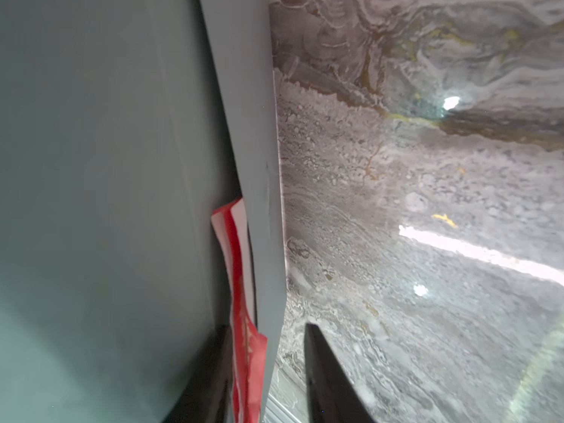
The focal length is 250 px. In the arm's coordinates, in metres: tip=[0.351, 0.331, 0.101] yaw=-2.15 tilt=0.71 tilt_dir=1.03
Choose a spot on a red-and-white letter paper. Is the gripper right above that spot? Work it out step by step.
Red-and-white letter paper: at (240, 286)
Going straight down, the gripper lands at: (363, 229)
Gap right in the picture: about -0.014 m
Gap up in the picture: about 0.015 m, after correcting for the viewing angle (in raw pixels, the point is below the landing spot)
Picture right, in the arm's axes = (cos(yaw), sin(yaw)) = (cos(-2.15), sin(-2.15)) = (-0.547, -0.837)
Picture up, in the arm's axes = (-sin(yaw), cos(yaw)) = (0.837, -0.547)
Move = gap right * picture right + gap up * picture up = -0.014 * (-0.547, -0.837) + 0.015 * (0.837, -0.547) = (0.020, 0.004) m
Goal = tip + move = (0.351, 0.331) + (0.020, 0.004) = (0.371, 0.335) m
Length of the move = sqrt(0.020^2 + 0.004^2) = 0.02040 m
Lined up (within 0.02 m)? 0.02040 >= 0.02, so no
